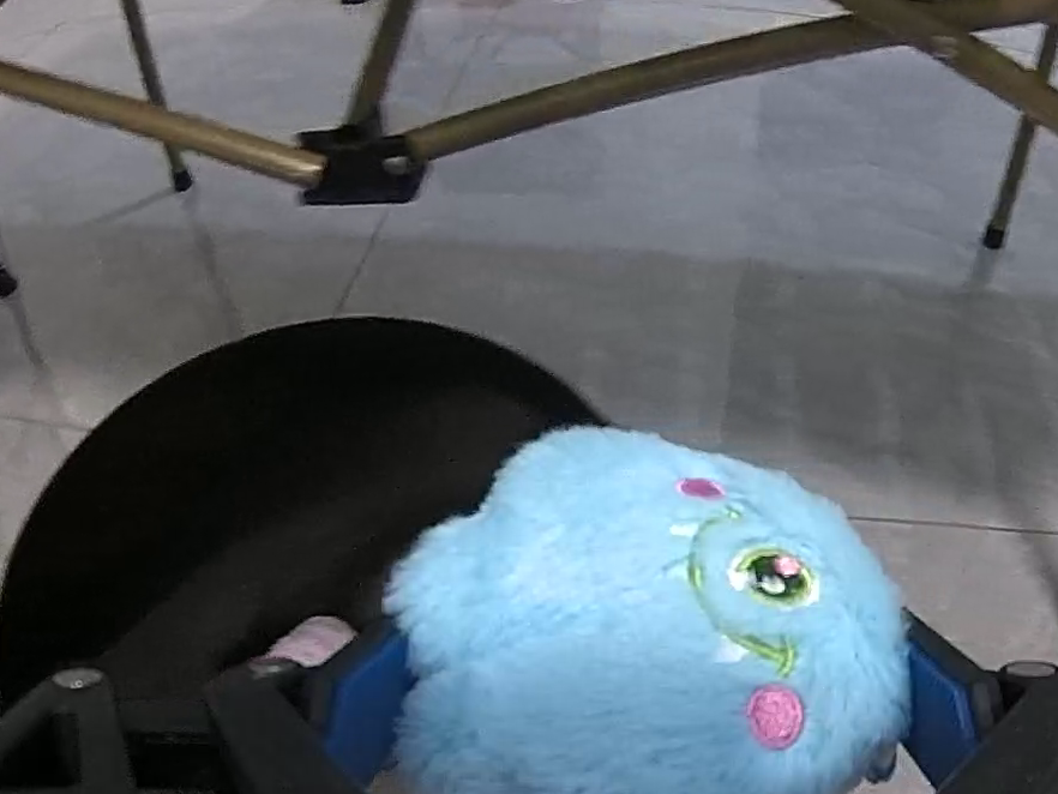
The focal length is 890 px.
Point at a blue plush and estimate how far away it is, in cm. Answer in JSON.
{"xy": [660, 643], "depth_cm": 11.1}
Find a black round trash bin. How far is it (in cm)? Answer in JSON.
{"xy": [260, 491], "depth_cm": 34.6}
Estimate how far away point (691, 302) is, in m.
0.72
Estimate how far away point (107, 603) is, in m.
0.28
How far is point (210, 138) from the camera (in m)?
0.29
